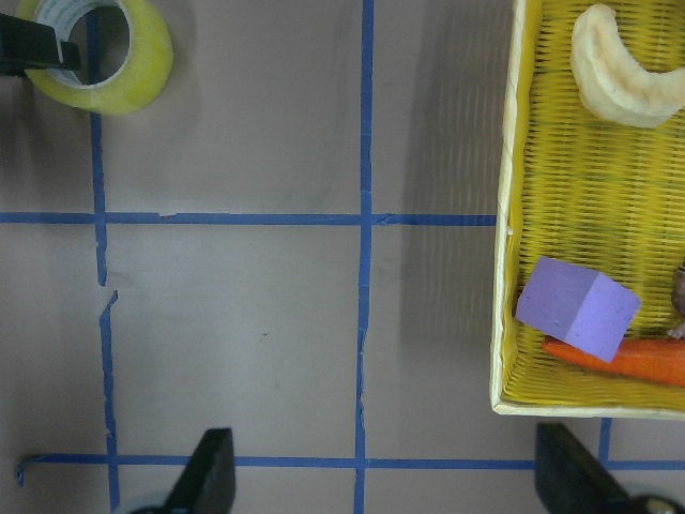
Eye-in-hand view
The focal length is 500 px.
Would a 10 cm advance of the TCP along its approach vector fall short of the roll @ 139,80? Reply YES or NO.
YES.
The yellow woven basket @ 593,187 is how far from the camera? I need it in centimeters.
Maybe 44.0 cm.
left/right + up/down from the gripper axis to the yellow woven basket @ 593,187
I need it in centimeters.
The gripper should go 20.6 cm right and 9.1 cm up.
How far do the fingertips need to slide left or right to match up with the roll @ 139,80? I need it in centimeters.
17.9 cm left or so.
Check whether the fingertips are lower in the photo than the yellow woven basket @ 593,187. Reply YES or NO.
YES.
